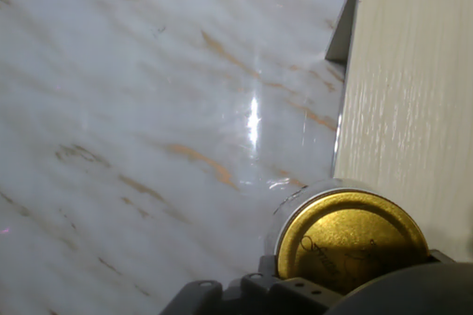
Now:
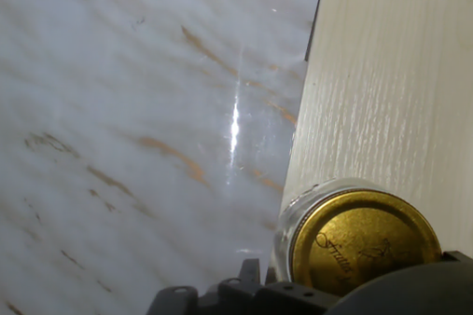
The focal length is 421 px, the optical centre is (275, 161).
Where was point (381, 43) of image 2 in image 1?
[418, 51]
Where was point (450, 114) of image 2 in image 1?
out of view
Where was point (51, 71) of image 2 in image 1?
[76, 83]
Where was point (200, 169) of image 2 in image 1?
[227, 172]
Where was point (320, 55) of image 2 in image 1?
[359, 66]
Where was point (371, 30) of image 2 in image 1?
[408, 38]
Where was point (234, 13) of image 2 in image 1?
[252, 16]
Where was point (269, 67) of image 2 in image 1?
[289, 68]
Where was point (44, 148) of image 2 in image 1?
[74, 159]
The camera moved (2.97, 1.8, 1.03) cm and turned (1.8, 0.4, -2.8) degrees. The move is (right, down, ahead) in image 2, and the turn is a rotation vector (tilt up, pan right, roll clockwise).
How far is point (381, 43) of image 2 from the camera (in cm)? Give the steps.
In image 1: (418, 51)
Lens distortion: small
With the camera's turn undone = (418, 51) rotated by (-1.8, -0.4, 2.8) degrees = (419, 72)
Disparity in x = 419 - 381 = 38 px
Pixels from centre = 419 - 275 = 144 px
Depth = (focal length × move right - pixels from centre × move ahead) / disparity = (421 × 2.97 - 144 × 1.03) / 38 = (1250.37 - 148.32) / 38 = 1102.05 / 38 = 29.0 cm
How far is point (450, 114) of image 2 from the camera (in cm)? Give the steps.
In image 1: out of view, so can't triangulate
Estimated depth ≈ 29.0 cm
